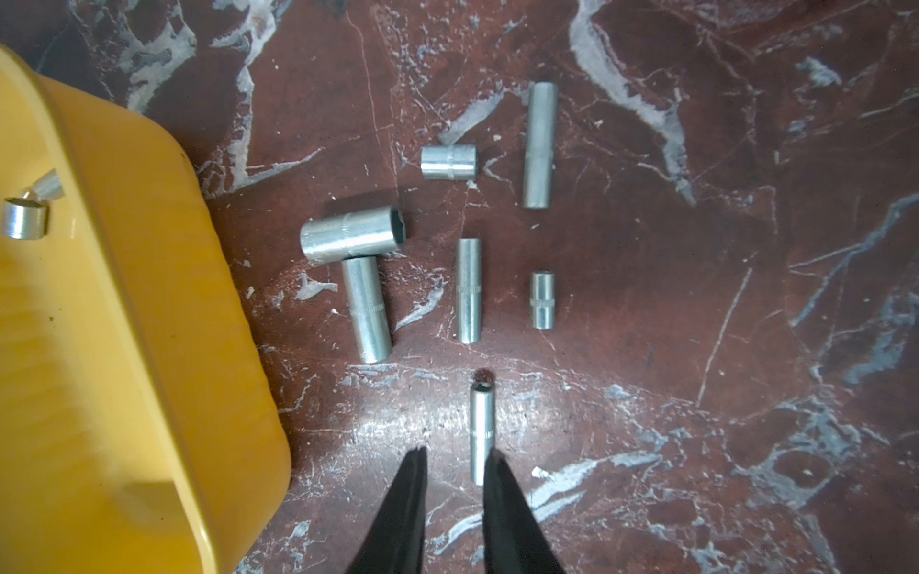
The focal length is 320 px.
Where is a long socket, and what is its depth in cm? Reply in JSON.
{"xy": [359, 270], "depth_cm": 15.4}
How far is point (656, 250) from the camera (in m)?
0.142
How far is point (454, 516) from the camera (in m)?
0.179
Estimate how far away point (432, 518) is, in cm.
18.1
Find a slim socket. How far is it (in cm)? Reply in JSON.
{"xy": [543, 92], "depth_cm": 13.2}
